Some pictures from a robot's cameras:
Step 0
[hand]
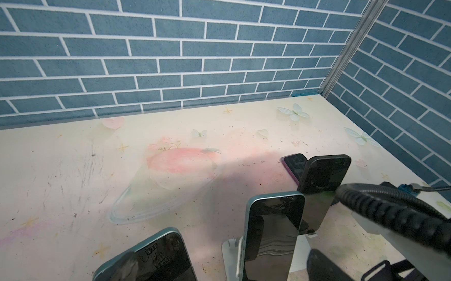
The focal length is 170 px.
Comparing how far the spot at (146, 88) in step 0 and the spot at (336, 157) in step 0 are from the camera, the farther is the spot at (146, 88) in step 0.
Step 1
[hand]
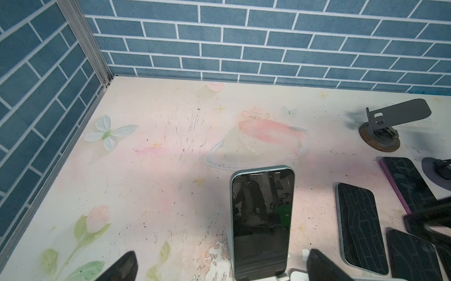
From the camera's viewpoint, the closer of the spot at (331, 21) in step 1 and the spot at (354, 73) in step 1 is the spot at (331, 21) in step 1.
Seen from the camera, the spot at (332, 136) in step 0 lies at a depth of 59.3 cm.
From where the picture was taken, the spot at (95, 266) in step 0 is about 24.9 cm away.
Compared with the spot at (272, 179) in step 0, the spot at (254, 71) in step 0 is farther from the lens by 18.7 cm.
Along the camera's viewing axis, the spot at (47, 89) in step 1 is 39.5 cm out.
